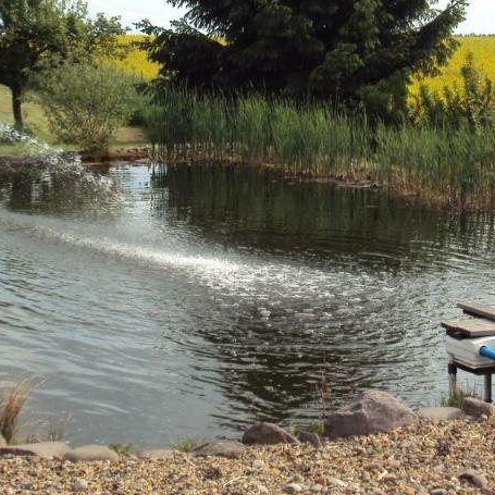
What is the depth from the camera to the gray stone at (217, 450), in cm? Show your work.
Edge pixels: (195, 448), (248, 450)
Actual size parallel to the image plane ≈ 27.7 cm
Size in the image = √((248 − 195)² + (450 − 448)²) = 53 px
Focal length ≈ 1120 px
Distance = focal length × actual size ÷ size in the image = 1120 × 27.7 ÷ 53 = 585.4 cm
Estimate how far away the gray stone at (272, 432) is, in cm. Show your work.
Edge pixels: (240, 440), (297, 440)
Actual size parallel to the image plane ≈ 30.8 cm
Size in the image = 297 − 240 = 57 px
Distance = focal length × actual size ÷ size in the image = 1120 × 30.8 ÷ 57 = 605.2 cm
